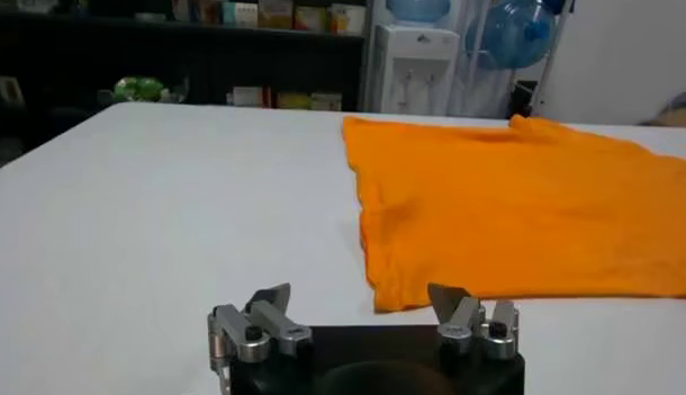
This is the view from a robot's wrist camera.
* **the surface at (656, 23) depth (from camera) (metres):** 1.89
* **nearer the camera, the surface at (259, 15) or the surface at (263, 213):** surface at (263, 213)
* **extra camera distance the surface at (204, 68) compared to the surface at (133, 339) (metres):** 1.57
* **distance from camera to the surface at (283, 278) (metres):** 0.31
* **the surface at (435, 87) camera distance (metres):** 1.60
